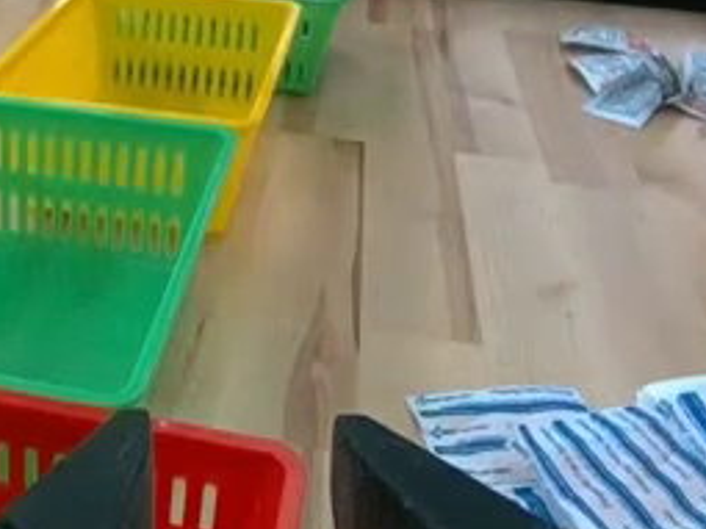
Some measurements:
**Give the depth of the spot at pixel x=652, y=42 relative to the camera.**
Around 669 mm

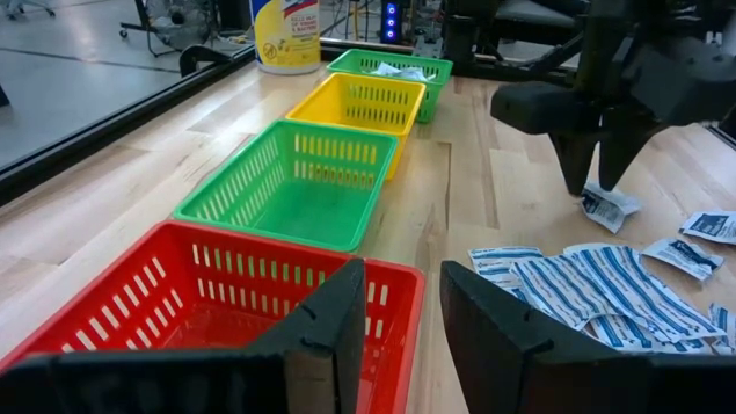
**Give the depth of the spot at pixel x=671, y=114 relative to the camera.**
Around 234 mm

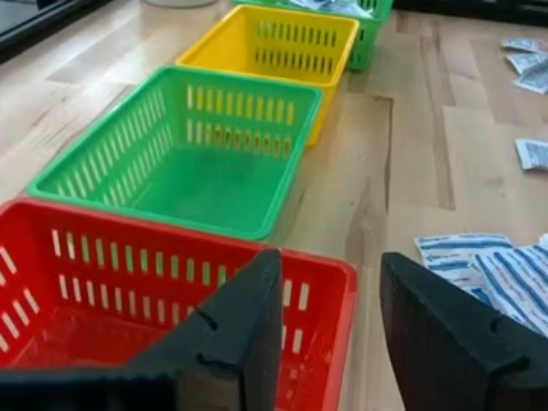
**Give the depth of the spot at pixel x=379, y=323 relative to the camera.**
Around 270 mm

